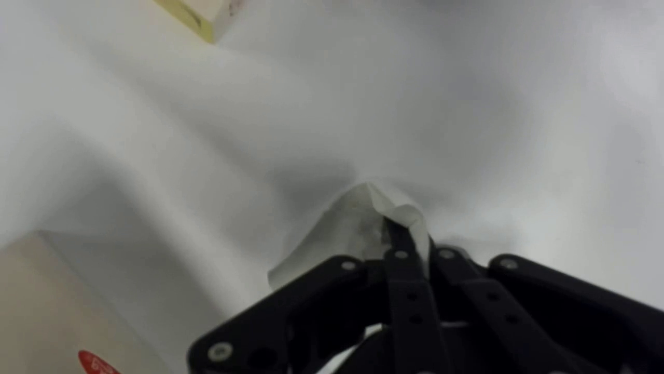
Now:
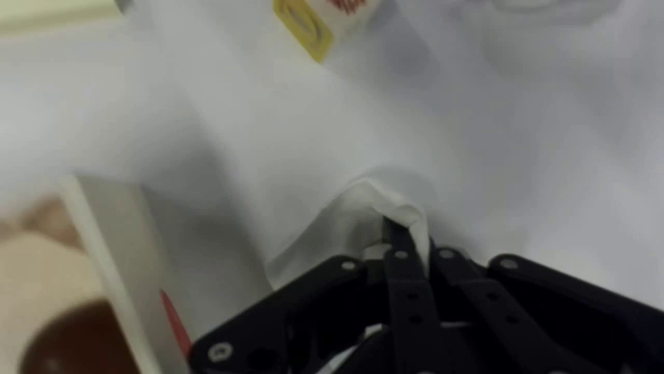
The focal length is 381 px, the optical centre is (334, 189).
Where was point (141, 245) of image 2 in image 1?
[52, 315]
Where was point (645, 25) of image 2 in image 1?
out of view
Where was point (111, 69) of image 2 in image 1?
out of view
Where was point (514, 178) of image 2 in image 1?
[462, 125]
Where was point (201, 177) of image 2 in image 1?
[109, 207]
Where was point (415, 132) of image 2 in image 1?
[344, 98]
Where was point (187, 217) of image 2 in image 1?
[107, 253]
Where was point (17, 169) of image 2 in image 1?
out of view
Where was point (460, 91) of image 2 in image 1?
[388, 37]
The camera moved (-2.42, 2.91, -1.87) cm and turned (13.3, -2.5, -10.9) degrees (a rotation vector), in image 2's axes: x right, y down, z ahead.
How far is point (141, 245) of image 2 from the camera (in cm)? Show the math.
Same point in image 1: (52, 315)
Lens distortion: small
With the camera's turn undone = (52, 315) rotated by (-13.3, 2.5, 10.9) degrees = (24, 356)
Disparity in x = 24 - 141 = -117 px
Pixels from centre = 24 - 334 = -310 px
Depth = (focal length · move right - pixels from centre · move ahead) / disparity = (381 · (-2.42) - (-310) · (-1.87)) / (-117) = (-922.02 - 579.7) / (-117) = -1501.72 / (-117) = 12.8 cm
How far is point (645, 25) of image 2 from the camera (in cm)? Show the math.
Same point in image 1: out of view, so can't triangulate
Depth by eye ≈ 22.2 cm
